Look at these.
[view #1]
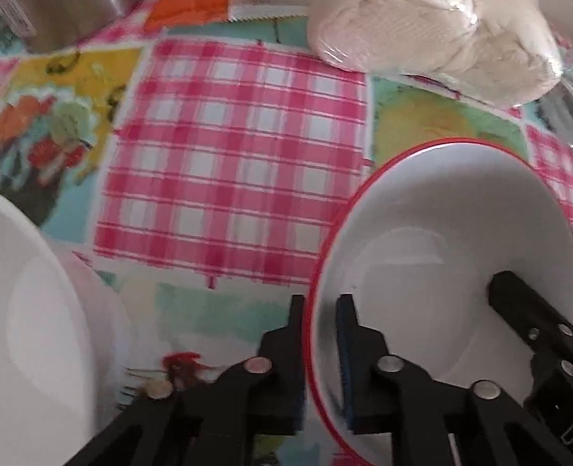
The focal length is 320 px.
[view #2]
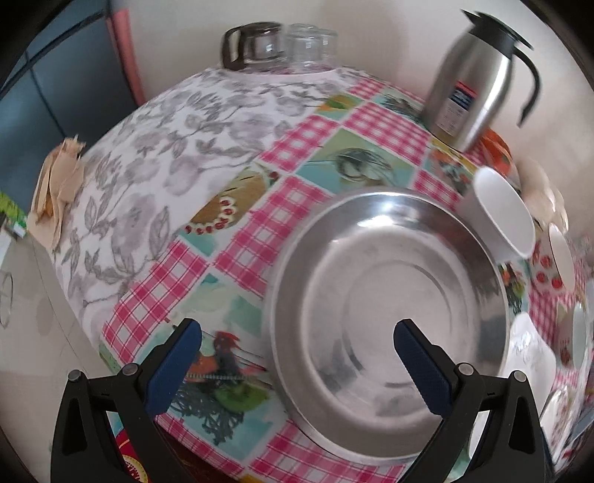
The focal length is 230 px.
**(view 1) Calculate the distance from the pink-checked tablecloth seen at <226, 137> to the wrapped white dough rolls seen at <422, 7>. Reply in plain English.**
Around 10.5 cm.

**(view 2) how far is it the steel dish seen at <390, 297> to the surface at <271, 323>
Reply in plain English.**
It's about 10.7 cm.

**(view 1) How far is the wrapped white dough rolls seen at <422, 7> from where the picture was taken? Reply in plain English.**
The camera is 9.6 cm from the wrapped white dough rolls seen at <422, 7>.

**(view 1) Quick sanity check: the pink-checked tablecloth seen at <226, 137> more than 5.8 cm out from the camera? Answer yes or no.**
yes

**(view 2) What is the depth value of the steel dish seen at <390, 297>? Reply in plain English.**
18.2 cm from the camera.

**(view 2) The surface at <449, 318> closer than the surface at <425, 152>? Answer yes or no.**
yes

